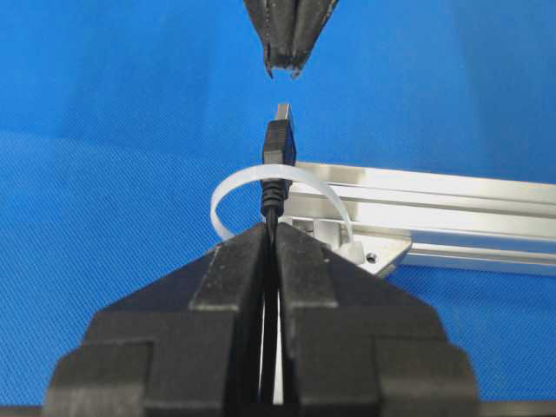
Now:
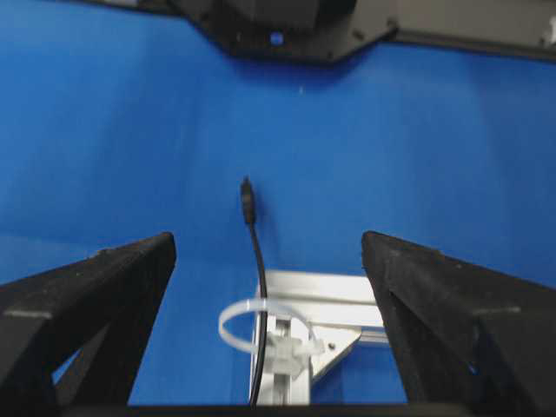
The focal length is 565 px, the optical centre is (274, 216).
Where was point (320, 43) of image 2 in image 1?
out of view
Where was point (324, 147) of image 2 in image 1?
[352, 30]
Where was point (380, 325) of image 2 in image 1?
[440, 230]
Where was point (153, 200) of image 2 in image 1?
[130, 84]
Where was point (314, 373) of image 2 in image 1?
hidden
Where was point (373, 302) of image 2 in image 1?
[427, 202]
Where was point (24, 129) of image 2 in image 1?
out of view
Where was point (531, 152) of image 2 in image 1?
out of view
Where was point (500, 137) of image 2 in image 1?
out of view
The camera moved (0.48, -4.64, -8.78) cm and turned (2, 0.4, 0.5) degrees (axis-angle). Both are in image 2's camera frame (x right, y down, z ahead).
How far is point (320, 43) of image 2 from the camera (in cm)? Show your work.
Same point in image 1: out of view, so can't triangulate
Depth by eye: about 47.7 cm
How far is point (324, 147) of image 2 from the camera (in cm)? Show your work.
Same point in image 1: (352, 30)
Lens distortion: small
Without the rotation = (352, 30) rotated by (-2, -0.4, -0.5) degrees = (346, 51)
Shift in y = 51 - 147 = -96 px
Pixels from centre = 51 - 216 = -165 px
Depth = (focal length * move down - pixels from centre * move ahead) / shift = (565 * (-4.64) - (-165) * (-8.78)) / (-96) = (-2621.6 - 1448.7) / (-96) = -4070.3 / (-96) = 42.4 cm
